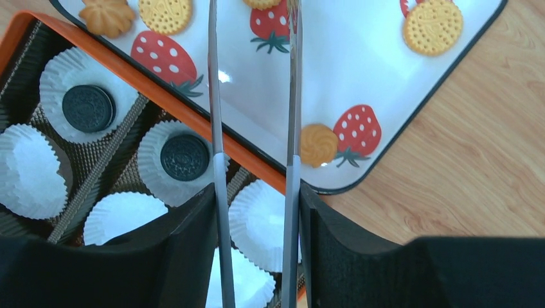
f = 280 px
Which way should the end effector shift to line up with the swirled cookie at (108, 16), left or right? Left, that's it.
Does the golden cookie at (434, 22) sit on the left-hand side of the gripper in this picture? No.
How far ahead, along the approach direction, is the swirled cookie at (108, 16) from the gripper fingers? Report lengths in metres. 0.166m more.
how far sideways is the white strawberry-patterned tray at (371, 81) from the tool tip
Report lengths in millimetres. It comes to 102mm right.
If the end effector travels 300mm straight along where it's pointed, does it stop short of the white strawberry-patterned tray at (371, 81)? No.
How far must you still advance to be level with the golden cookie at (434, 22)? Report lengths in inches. 6.4in.
